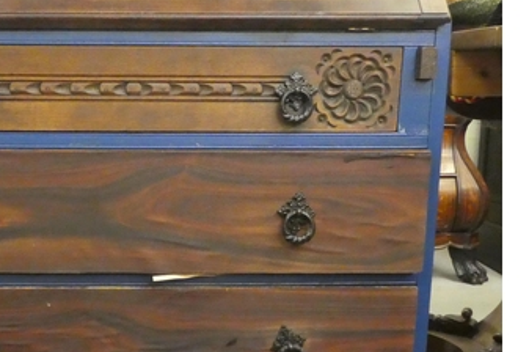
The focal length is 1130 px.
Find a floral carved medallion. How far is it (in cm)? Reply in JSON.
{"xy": [357, 87], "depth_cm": 146.2}
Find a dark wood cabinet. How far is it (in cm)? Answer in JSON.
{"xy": [135, 220], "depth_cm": 147.9}
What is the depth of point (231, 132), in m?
1.470
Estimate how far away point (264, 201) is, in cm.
147.9
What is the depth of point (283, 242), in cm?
149.0
